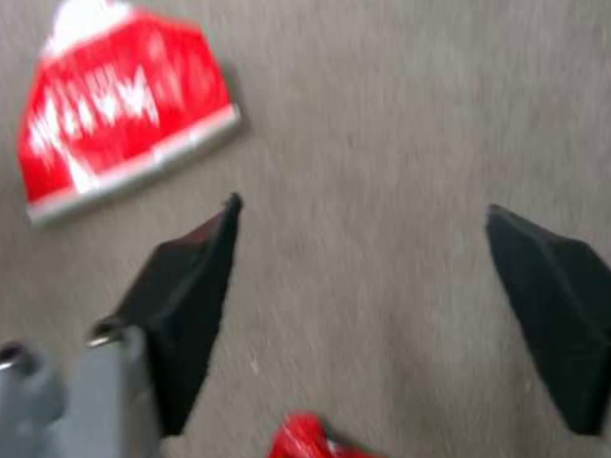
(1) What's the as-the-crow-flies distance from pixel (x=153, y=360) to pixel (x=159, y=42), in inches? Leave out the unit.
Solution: 10.2
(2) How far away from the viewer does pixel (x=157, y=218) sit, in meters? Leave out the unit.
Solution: 0.285
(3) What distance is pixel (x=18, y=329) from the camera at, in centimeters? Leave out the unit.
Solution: 26.6
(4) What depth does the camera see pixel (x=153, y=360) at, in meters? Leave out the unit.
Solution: 0.082
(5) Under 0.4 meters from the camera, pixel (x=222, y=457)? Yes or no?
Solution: Yes
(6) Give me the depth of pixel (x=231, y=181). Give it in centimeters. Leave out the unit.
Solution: 29.0
